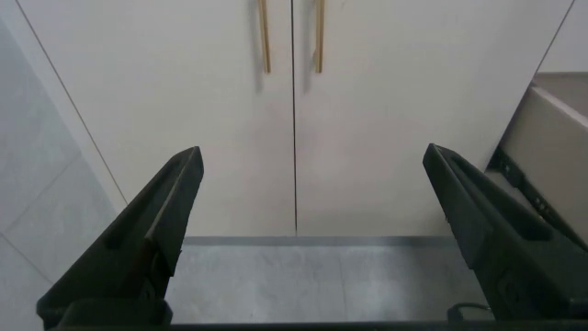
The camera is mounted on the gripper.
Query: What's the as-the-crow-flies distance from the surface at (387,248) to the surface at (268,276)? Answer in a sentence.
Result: The surface at (268,276) lies at a distance from the surface at (387,248) of about 35.0 cm.
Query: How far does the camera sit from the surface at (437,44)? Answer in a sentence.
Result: The estimated depth of the surface at (437,44) from the camera is 46.7 cm.
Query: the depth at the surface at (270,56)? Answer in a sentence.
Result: The picture puts the surface at (270,56) at a depth of 48.4 cm.
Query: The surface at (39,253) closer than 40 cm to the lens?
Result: No.
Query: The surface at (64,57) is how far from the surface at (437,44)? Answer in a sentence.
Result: The surface at (437,44) and the surface at (64,57) sit about 60.1 cm from each other.
